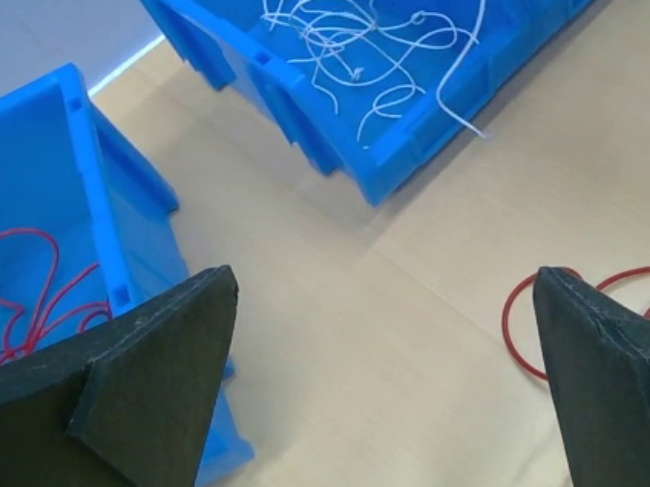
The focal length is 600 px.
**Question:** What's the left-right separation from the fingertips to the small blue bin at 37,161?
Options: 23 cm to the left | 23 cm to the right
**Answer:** 23 cm to the left

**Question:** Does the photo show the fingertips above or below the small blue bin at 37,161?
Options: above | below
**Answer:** below

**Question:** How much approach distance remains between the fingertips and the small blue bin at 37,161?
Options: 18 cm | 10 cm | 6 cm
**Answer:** 18 cm

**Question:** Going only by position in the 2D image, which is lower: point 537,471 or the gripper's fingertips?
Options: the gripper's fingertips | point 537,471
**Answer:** point 537,471

